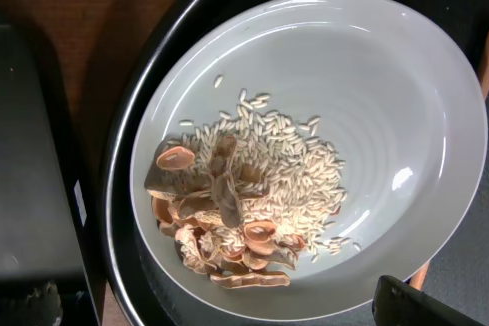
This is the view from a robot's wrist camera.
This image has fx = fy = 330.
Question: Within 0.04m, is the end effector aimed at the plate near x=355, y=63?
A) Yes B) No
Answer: B

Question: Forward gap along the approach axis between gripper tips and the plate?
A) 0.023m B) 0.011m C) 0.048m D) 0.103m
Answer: D

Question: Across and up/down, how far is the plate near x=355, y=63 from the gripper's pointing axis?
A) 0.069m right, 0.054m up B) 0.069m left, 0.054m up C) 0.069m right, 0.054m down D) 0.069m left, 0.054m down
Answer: A

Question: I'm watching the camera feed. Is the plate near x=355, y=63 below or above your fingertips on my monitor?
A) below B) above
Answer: B

